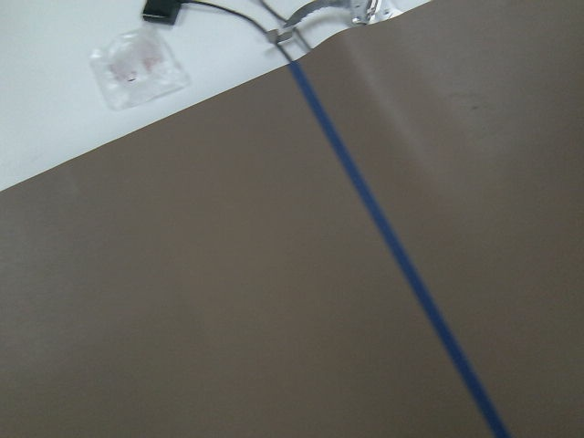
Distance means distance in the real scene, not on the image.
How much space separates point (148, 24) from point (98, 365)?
43.1 centimetres

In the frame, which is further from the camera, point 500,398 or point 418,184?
point 418,184

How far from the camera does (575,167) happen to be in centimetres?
33.6

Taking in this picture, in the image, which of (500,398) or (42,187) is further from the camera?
(42,187)

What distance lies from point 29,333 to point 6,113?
0.335 meters

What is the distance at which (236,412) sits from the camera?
0.315 metres

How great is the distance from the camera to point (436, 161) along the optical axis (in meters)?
0.353

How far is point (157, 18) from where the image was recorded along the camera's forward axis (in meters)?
0.557

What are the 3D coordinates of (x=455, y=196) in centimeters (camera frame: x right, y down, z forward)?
(13.3, -2.0, 34.4)

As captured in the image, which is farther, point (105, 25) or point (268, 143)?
point (105, 25)

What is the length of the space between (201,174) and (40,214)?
0.151m

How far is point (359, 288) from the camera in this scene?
0.329 m

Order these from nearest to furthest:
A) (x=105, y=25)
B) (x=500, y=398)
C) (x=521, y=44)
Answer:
(x=500, y=398) < (x=521, y=44) < (x=105, y=25)

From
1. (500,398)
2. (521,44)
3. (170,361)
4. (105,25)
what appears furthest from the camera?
(105,25)

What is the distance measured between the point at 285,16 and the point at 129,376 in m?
0.452

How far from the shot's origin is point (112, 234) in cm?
36.7

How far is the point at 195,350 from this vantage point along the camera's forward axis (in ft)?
1.087

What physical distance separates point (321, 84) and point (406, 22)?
10.0 centimetres

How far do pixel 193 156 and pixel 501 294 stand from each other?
10.91 inches

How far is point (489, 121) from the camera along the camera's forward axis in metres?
0.356

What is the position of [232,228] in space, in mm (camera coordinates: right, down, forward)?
(-50, 6, 355)

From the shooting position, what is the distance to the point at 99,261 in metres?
0.362

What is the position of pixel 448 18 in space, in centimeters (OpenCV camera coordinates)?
(14.3, -18.5, 38.8)
